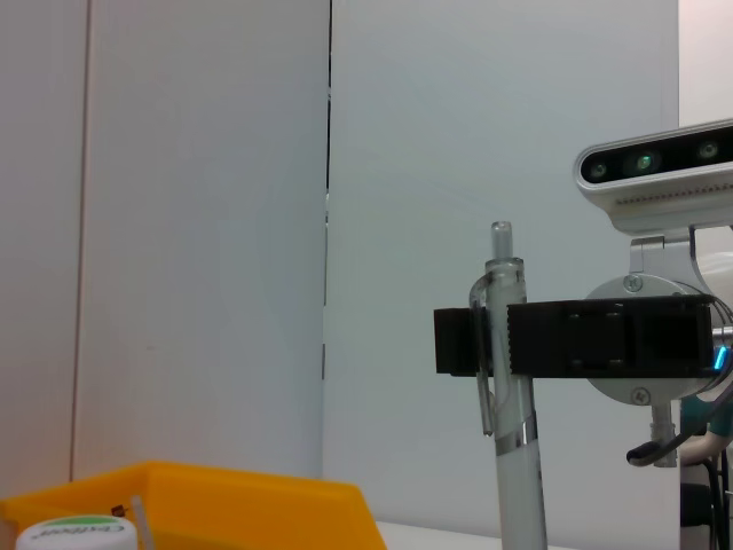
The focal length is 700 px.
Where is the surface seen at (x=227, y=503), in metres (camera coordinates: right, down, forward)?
(-0.096, 0.165, 0.514)

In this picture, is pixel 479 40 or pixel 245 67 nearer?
pixel 245 67

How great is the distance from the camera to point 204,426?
63.3 cm

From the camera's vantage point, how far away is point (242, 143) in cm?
69.6

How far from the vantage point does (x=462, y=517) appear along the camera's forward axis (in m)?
0.794

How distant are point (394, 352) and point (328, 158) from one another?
0.850ft

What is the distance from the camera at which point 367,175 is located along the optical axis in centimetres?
86.4

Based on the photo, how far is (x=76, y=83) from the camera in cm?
49.6

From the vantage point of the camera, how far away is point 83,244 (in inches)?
19.66

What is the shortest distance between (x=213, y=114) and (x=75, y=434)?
314 mm

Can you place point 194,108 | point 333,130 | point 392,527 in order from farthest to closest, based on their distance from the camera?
point 333,130 > point 392,527 > point 194,108

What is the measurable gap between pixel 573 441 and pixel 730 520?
1696mm

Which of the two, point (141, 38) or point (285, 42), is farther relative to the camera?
point (285, 42)

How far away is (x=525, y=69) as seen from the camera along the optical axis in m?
0.804

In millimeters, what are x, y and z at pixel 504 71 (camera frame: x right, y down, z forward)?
(169, -239, 812)

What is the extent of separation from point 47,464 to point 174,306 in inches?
6.61

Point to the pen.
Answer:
(512, 457)

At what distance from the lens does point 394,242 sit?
0.845 m
